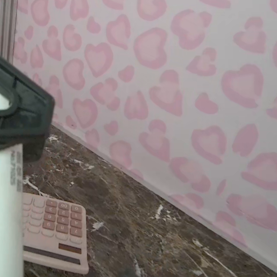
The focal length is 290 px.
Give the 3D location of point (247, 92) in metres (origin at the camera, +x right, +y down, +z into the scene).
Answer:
(0.161, -0.074, 0.555)

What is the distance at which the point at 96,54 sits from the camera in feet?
2.13

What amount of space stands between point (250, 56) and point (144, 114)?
0.670 feet

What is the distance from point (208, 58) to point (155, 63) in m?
0.09

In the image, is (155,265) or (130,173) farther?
(130,173)

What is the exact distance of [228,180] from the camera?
615mm

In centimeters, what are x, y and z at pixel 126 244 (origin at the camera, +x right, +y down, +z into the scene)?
(-2.5, 15.8, 51.6)

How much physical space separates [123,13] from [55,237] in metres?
0.41

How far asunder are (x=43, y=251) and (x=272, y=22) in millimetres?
454

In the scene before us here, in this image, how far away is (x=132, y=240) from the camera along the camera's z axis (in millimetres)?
527

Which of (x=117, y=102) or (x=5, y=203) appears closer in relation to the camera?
(x=5, y=203)

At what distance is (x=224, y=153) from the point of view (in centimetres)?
60.4

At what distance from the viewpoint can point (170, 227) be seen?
0.58 m

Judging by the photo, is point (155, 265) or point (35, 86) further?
point (155, 265)

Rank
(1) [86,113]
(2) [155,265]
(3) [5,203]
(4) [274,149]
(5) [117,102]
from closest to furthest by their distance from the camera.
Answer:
(3) [5,203] → (2) [155,265] → (4) [274,149] → (5) [117,102] → (1) [86,113]

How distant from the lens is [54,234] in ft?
1.46

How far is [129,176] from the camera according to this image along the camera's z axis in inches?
25.81

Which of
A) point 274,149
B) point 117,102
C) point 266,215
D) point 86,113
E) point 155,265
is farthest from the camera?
point 86,113

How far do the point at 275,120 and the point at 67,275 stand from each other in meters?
0.39

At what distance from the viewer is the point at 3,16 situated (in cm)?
70.0

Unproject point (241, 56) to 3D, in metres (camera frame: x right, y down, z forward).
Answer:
(0.152, -0.125, 0.542)

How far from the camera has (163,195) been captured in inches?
25.80

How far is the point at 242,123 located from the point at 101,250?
30.2 cm
